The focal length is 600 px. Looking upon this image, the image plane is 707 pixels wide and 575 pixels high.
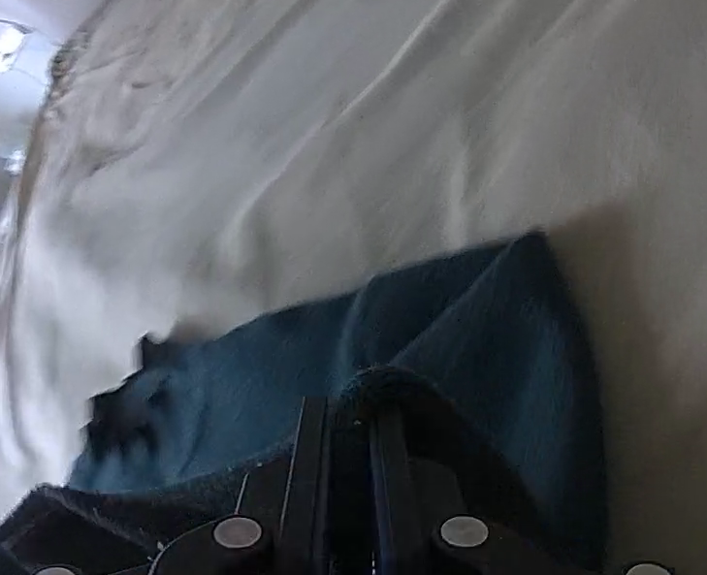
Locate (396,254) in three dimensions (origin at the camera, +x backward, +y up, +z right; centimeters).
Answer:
(-29.3, 1.6, 2.1)

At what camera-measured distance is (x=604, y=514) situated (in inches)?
6.72

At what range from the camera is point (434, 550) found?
0.247ft

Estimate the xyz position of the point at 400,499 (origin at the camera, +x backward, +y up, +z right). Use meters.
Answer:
(-0.088, -0.032, 0.007)

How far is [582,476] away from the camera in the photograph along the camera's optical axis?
0.179m

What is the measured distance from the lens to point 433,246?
278 millimetres

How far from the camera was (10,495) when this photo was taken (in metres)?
0.491

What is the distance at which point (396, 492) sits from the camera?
9.0 centimetres

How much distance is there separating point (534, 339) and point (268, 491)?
142 millimetres

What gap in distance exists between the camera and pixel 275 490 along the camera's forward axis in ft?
0.312

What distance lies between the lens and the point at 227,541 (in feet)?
0.247
